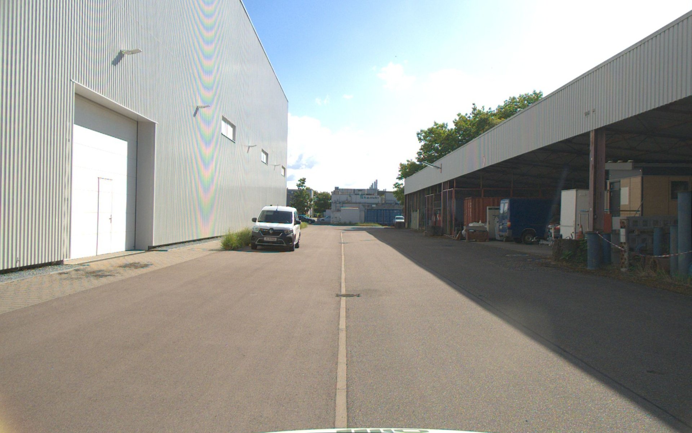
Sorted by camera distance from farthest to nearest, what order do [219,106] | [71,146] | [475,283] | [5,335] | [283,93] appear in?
1. [283,93]
2. [219,106]
3. [71,146]
4. [475,283]
5. [5,335]

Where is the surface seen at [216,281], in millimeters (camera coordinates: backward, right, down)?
(-12964, -3012, 1461)

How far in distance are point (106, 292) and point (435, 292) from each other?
20.7ft

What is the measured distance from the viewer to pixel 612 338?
7.22 metres

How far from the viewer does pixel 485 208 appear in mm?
37610

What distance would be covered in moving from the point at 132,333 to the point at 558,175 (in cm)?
4566

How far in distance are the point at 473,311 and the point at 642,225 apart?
9.26 meters

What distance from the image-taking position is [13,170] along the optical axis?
1197cm

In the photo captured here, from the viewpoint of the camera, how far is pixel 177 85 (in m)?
23.5

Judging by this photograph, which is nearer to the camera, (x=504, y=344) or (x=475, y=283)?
(x=504, y=344)

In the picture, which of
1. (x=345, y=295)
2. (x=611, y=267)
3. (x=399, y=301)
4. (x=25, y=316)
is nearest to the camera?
(x=25, y=316)

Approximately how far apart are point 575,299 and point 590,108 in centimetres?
916

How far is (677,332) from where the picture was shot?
24.7 ft

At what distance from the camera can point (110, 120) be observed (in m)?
18.5

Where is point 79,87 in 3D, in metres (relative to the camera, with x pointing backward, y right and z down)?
(-15.19, -7.10, -3.13)

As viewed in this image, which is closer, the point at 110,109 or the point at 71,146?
the point at 71,146

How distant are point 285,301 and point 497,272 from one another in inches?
276

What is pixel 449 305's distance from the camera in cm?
1004

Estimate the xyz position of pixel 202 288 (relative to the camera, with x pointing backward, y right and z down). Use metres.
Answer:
(-11.91, -3.05, 1.47)

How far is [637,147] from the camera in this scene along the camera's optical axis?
3017 centimetres

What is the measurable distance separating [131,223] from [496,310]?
15074 millimetres

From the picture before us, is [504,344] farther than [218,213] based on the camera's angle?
No

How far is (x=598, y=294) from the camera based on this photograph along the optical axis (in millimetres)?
10991
